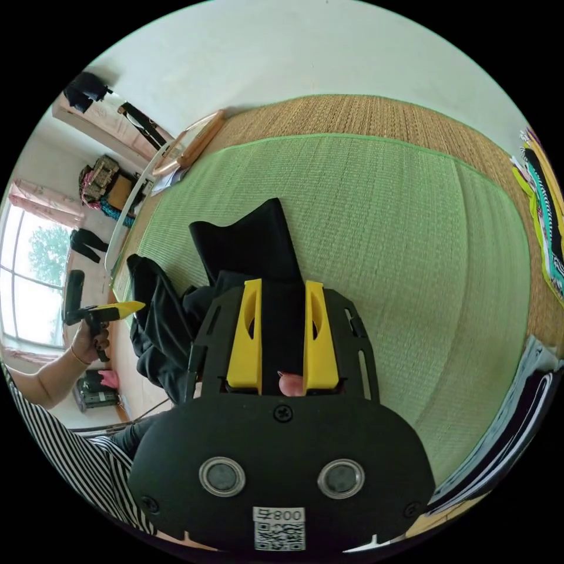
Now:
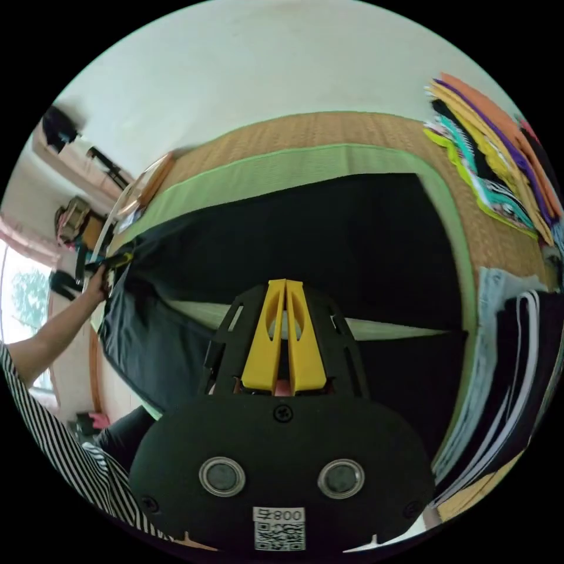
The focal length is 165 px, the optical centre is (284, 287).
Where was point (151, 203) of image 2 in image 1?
[195, 165]
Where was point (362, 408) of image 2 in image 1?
on the gripper
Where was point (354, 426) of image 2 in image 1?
on the gripper
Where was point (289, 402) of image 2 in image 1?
on the gripper
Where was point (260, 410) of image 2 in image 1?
on the gripper
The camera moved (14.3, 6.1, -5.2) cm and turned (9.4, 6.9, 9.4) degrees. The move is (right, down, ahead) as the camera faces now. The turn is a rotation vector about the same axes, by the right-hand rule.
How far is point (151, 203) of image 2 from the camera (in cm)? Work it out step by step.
In image 1: (195, 165)
Lens distortion: too large to triangulate
Estimated depth ≈ 60.6 cm
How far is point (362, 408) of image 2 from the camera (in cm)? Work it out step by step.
In image 1: it moves with the camera, so can't triangulate
Estimated depth ≈ 4.5 cm
